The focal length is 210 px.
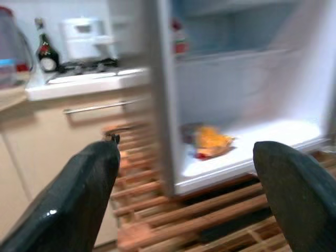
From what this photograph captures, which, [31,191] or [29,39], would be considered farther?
[29,39]

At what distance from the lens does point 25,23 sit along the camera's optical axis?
37.65 inches

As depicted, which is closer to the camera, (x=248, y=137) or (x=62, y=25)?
(x=248, y=137)

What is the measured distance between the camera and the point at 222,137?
0.448 meters

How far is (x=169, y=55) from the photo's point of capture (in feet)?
0.936

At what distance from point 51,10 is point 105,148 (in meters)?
1.146

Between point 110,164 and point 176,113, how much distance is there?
0.774 ft

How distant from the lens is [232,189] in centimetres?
40.7

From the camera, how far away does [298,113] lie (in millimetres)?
534

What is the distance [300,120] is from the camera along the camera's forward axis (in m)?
0.530

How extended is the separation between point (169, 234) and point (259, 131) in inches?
12.63

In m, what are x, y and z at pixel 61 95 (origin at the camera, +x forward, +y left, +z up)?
(0.649, 0.330, 0.095)

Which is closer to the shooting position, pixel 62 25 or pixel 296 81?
pixel 296 81

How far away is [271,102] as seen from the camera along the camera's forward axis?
0.595 meters

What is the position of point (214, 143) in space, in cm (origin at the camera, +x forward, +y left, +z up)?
(42.8, -8.7, -3.5)

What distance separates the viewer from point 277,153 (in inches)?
3.23

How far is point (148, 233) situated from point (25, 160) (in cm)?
56.3
